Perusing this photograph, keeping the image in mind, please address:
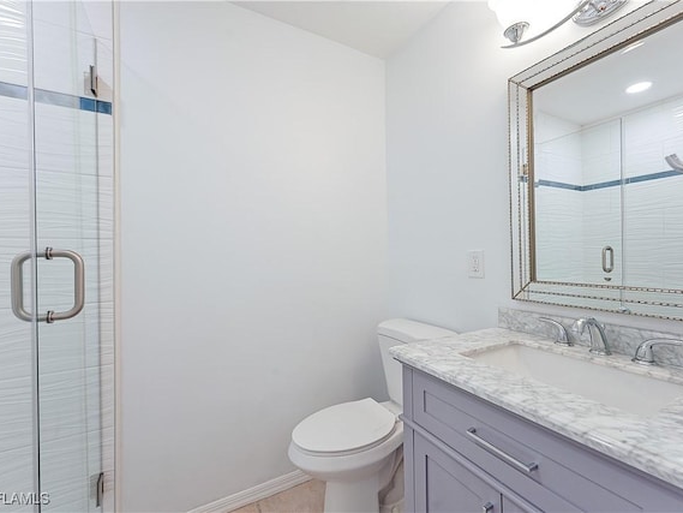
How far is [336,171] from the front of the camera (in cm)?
184

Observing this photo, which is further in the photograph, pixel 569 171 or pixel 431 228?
pixel 431 228

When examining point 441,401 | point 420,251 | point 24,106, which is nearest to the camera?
point 441,401

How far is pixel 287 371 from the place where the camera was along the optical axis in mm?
1690

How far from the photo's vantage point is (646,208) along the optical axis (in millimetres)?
890

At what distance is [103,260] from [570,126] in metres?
1.79

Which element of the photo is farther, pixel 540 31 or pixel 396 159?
pixel 396 159

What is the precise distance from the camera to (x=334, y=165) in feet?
6.01

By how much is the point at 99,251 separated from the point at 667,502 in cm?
170

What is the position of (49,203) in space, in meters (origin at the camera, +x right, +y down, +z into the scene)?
(-0.91, -0.16, 1.04)

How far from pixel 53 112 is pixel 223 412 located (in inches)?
52.3

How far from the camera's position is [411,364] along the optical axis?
938 millimetres

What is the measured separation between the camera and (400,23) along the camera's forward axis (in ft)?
5.44

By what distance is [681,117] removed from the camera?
816 millimetres

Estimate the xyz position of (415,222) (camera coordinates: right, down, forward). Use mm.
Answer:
(405, -182, 1752)

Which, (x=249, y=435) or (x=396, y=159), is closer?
(x=249, y=435)

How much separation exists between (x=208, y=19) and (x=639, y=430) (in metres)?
2.01

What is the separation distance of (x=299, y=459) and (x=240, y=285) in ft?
2.59

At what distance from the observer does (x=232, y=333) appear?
1.56 m

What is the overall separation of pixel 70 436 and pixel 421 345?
47.9 inches

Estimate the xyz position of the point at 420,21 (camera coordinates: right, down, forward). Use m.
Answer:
(0.40, -1.19, 1.63)

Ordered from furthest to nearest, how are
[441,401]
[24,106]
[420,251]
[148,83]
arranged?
1. [420,251]
2. [148,83]
3. [24,106]
4. [441,401]

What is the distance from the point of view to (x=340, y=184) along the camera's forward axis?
6.07 feet
